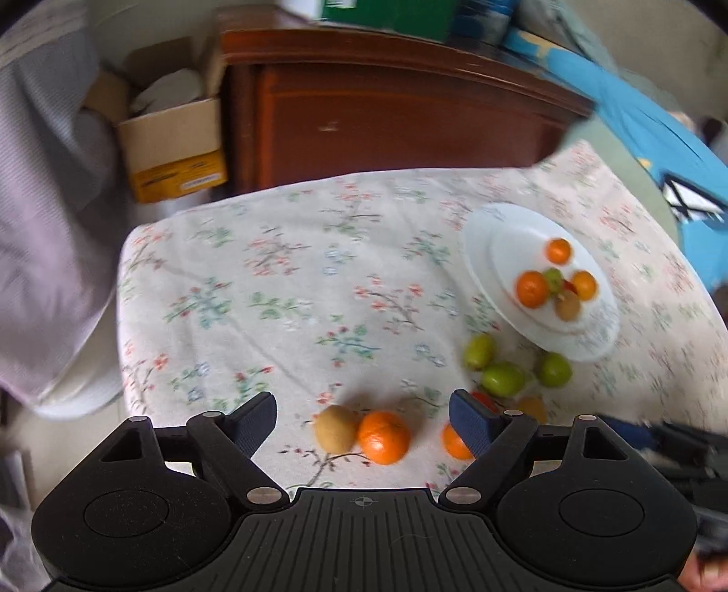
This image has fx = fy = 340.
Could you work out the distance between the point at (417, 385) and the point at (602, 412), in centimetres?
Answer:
18.5 centimetres
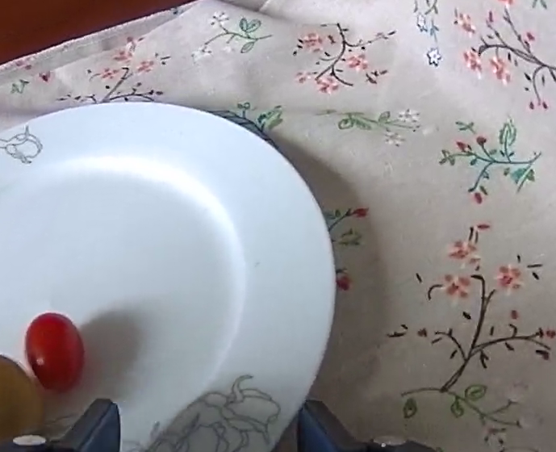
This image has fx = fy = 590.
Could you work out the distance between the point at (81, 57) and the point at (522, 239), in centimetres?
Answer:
25.1 centimetres
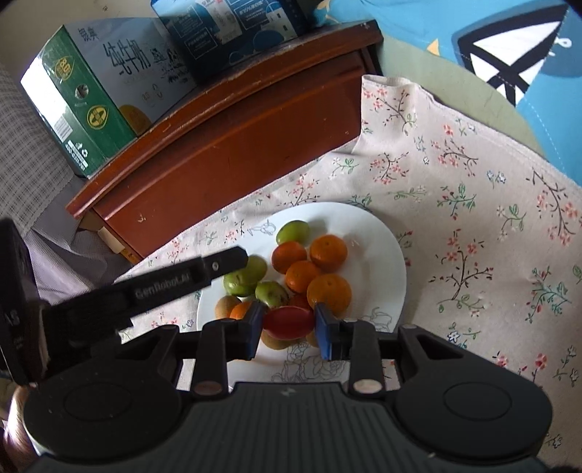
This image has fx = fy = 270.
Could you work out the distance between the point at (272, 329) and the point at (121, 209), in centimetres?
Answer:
33.2 centimetres
